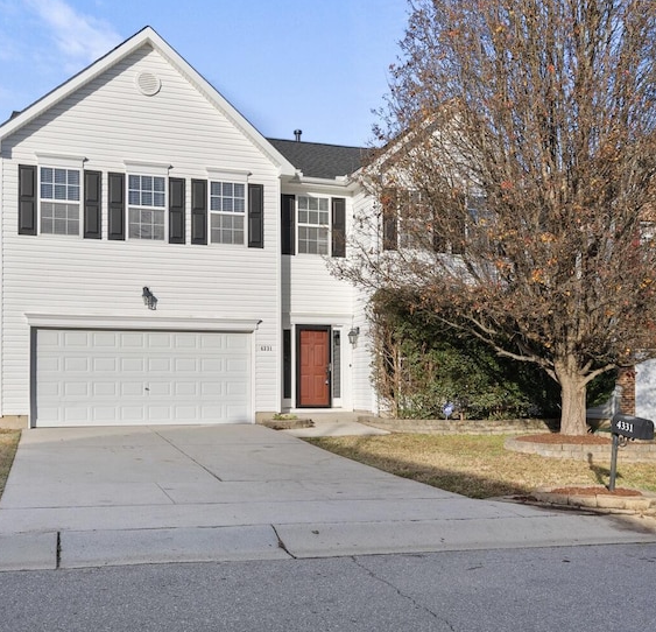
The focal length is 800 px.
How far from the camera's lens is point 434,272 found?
13438 mm

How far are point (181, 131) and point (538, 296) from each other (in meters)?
9.18

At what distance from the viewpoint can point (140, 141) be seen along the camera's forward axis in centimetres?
1735

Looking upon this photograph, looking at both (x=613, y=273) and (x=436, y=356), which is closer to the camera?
(x=613, y=273)

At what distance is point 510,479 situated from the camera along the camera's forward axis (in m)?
10.6

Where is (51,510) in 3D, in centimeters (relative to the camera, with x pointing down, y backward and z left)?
(198, -809, 282)

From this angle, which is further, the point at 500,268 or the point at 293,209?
the point at 293,209

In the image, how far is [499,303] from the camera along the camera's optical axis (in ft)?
41.6

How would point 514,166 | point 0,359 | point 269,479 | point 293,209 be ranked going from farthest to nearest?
point 293,209, point 0,359, point 514,166, point 269,479

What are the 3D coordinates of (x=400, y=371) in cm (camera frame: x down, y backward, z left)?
(119, -1706, -155)

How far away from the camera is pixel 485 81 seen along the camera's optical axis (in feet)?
41.4

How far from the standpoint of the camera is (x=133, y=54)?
17417 millimetres

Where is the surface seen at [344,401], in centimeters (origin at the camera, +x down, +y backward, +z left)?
(212, -1965, -40)

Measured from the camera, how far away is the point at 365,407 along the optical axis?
61.7 ft

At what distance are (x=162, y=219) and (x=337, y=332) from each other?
16.8 ft

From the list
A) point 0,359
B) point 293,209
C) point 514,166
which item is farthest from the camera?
point 293,209

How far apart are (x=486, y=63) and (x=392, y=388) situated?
7.39 m

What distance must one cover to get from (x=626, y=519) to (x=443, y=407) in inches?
329

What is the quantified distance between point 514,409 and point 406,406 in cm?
242

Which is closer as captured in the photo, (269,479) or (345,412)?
(269,479)

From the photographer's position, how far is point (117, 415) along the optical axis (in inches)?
669

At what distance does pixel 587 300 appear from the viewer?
12641 mm

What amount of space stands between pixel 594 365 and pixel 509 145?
4.61 meters
